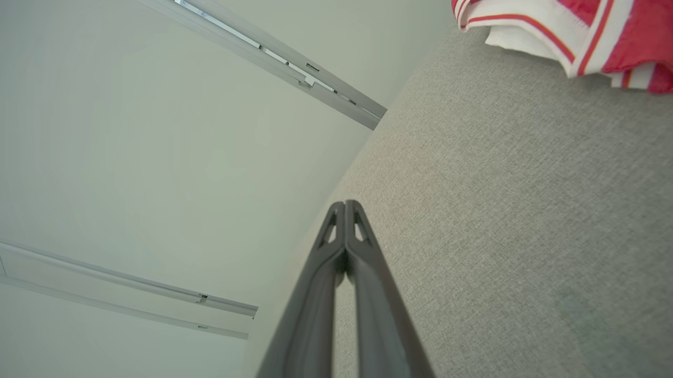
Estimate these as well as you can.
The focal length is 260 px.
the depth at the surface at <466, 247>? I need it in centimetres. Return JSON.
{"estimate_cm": 18.9}
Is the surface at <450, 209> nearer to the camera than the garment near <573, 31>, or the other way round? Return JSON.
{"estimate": "garment near <573, 31>"}
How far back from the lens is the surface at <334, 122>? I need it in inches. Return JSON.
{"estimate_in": 29.6}
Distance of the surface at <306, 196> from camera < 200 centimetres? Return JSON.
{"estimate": true}
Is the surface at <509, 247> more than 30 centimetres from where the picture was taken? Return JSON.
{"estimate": false}
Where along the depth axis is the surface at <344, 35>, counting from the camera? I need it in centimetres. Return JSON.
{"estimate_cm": 63.9}
